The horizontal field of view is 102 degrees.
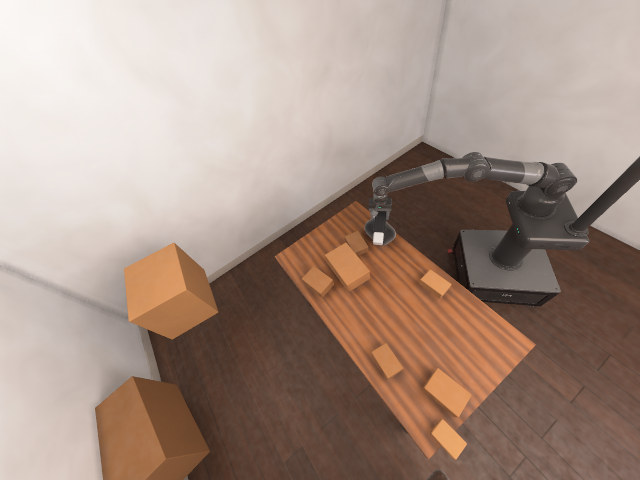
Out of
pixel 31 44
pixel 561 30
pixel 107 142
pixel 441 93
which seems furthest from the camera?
pixel 441 93

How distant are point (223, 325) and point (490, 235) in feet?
7.110

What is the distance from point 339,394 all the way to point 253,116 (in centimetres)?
191.2

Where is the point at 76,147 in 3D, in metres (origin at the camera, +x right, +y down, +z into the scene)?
(-1.192, -0.453, 1.274)

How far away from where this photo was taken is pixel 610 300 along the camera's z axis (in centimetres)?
177.3

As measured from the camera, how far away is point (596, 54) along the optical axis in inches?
61.04

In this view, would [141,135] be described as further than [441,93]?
No

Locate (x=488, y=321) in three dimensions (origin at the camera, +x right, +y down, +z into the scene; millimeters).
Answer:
(755, 365, 1167)

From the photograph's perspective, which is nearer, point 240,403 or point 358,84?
point 240,403

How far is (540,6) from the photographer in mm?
1626

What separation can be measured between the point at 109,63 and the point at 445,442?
2.069 meters

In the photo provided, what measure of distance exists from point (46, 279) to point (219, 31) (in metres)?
1.737

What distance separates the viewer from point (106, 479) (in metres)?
1.171

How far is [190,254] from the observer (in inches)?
81.66

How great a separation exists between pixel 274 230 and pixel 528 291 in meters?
1.980

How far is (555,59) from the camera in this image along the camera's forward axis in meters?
1.709

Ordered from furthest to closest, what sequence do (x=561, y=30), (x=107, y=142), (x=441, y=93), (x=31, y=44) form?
(x=441, y=93)
(x=561, y=30)
(x=107, y=142)
(x=31, y=44)

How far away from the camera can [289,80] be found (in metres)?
1.687

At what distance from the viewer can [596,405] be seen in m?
1.483

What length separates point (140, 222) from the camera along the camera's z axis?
1684 millimetres

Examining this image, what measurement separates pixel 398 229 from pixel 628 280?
1595 millimetres

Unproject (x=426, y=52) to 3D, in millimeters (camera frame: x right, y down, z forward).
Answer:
(913, -1607, 2231)

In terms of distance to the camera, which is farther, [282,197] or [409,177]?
[282,197]
